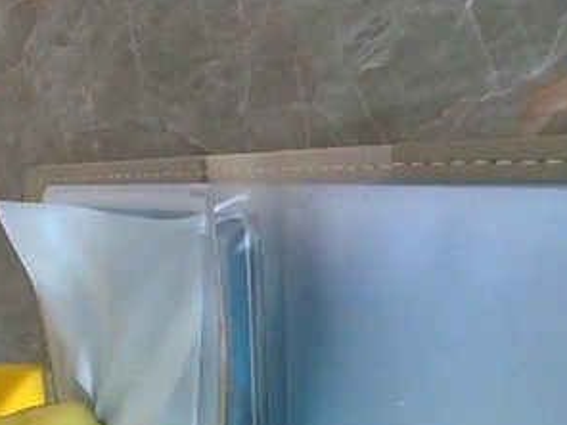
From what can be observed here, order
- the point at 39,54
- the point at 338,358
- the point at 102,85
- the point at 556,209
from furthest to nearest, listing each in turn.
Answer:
the point at 39,54 → the point at 102,85 → the point at 338,358 → the point at 556,209

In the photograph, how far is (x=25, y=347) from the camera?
0.204 metres

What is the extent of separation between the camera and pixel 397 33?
10.8 cm

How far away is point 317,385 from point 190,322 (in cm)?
2.8

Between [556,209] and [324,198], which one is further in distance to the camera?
[324,198]

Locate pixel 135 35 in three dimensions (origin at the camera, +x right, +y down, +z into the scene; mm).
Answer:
(-31, -37, 157)

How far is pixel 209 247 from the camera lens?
12.8 cm

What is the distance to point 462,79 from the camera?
10.1 centimetres

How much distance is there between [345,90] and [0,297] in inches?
5.62

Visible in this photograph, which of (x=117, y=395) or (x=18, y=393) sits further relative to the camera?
(x=18, y=393)

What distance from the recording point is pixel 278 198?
0.125m

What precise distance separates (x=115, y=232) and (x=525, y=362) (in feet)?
0.268

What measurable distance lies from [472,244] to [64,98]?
0.396ft

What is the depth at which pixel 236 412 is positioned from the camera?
0.414ft

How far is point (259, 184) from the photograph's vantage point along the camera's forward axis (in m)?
0.130

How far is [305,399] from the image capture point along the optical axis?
119mm

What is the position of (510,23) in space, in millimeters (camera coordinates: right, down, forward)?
(28, -23, 96)

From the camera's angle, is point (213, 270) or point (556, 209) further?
point (213, 270)

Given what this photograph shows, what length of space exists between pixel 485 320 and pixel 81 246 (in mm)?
86

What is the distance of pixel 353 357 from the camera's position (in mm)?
109

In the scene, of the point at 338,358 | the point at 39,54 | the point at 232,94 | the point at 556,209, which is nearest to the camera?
the point at 556,209

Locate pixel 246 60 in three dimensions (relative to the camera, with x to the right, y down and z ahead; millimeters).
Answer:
(-7, -27, 132)

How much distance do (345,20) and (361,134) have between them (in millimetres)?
18
